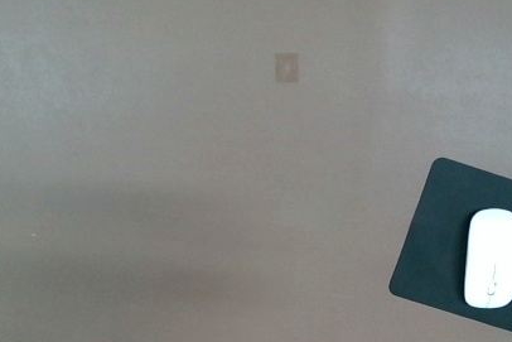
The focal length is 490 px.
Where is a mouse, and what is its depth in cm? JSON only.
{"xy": [493, 255], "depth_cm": 51.9}
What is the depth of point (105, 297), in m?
0.574
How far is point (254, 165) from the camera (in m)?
0.537
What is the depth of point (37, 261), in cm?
57.0
